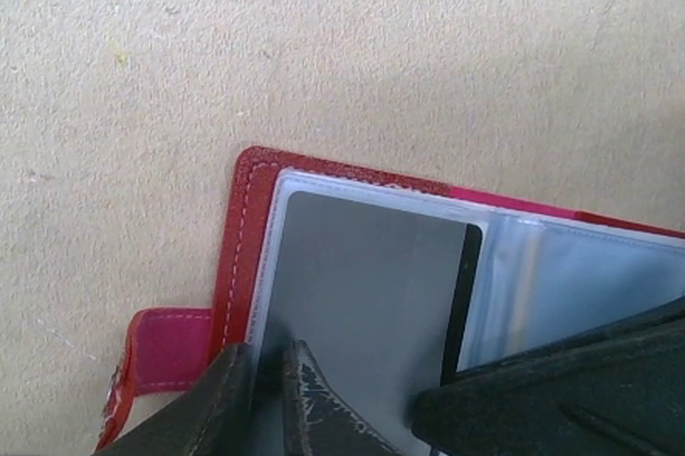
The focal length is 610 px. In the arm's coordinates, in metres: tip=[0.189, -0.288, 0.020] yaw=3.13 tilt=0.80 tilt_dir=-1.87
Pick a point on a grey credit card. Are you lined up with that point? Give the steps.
Grey credit card: pixel (361, 295)
Going straight down, the gripper lands at: (262, 351)
Offset right in the picture ≈ 0.027 m
Offset up in the picture ≈ 0.013 m
Picture right, in the arm's axes = (cos(yaw), sin(yaw)) = (cos(3.13), sin(3.13)) = (-1.000, 0.012)
Picture up, in the arm's axes = (-sin(yaw), cos(yaw)) = (-0.012, -1.000)
Move = offset right × picture right + offset up × picture up = 0.027 × (-1.000, 0.012) + 0.013 × (-0.012, -1.000) = (-0.027, -0.013) m
New position = tip + move = (0.189, -0.288) + (-0.027, -0.013) = (0.162, -0.301) m
Distance to move = √((-0.027)² + (-0.013)²) = 0.030 m
Lined up (within 0.02 m)? 0.030 ≥ 0.02, so no
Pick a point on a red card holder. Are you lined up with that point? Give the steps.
Red card holder: pixel (245, 210)
Going straight down, the gripper lands at: (262, 351)
Offset right in the picture ≈ -0.003 m
Offset up in the picture ≈ 0.036 m
Picture right, in the arm's axes = (cos(yaw), sin(yaw)) = (cos(3.13), sin(3.13)) = (-1.000, 0.012)
Picture up, in the arm's axes = (-sin(yaw), cos(yaw)) = (-0.012, -1.000)
Move = offset right × picture right + offset up × picture up = -0.003 × (-1.000, 0.012) + 0.036 × (-0.012, -1.000) = (0.003, -0.036) m
New position = tip + move = (0.189, -0.288) + (0.003, -0.036) = (0.192, -0.324) m
Distance to move = √(0.003² + (-0.036)²) = 0.036 m
Lined up (within 0.02 m)? 0.036 ≥ 0.02, so no
